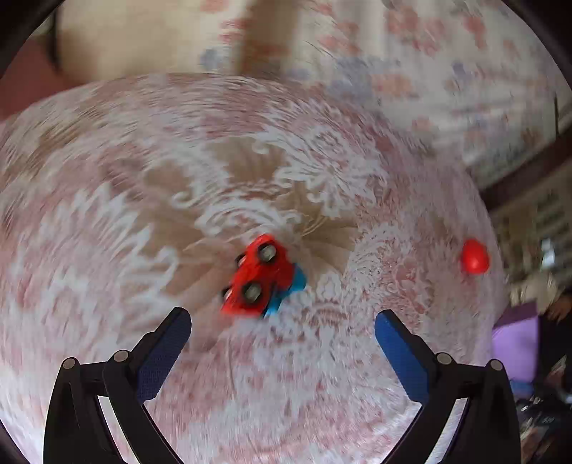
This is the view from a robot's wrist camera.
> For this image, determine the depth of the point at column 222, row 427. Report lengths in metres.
0.109 metres
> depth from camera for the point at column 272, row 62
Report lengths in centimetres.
38.5 centimetres
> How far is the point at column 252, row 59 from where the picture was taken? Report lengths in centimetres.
37.0 centimetres
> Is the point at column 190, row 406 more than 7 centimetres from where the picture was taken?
yep
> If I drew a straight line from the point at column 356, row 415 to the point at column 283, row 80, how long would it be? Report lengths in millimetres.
637 millimetres
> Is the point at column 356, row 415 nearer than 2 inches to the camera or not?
nope
